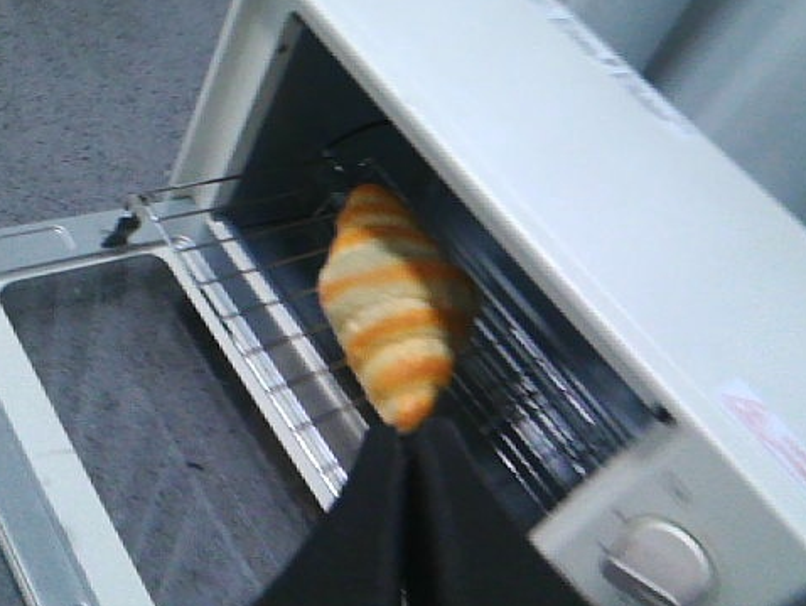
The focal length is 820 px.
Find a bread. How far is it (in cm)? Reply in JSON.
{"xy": [398, 304], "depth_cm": 39.3}
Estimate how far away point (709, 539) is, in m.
0.29
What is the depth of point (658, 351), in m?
0.30
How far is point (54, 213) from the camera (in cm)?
49.9
